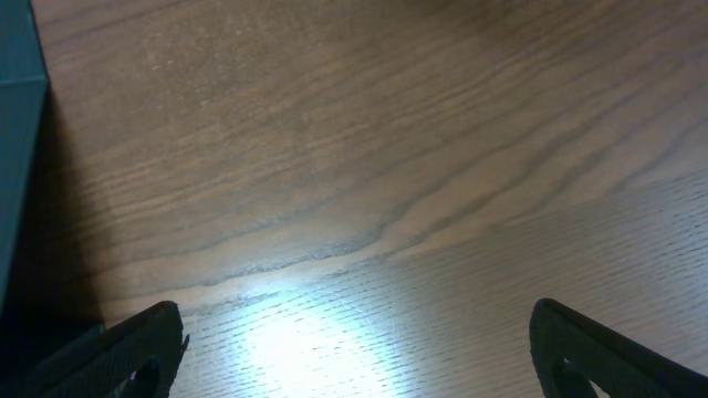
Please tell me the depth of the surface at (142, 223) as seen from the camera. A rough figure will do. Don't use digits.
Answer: nine inches
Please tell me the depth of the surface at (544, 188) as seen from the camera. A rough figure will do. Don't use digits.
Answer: nine inches
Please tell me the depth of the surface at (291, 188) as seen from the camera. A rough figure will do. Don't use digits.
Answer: nine inches
